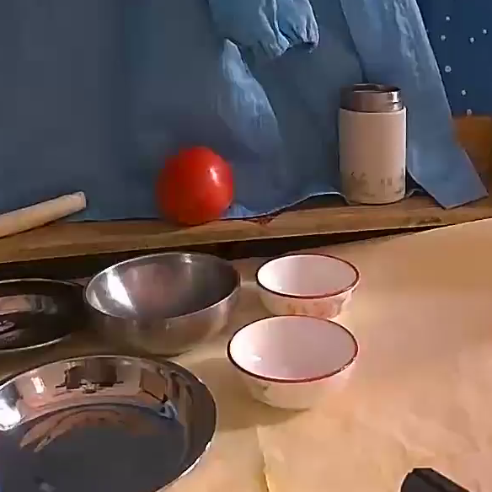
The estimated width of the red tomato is 69 millimeters.
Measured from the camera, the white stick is 584 millimeters away.
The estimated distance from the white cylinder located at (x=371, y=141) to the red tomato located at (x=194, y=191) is 176 millimeters.
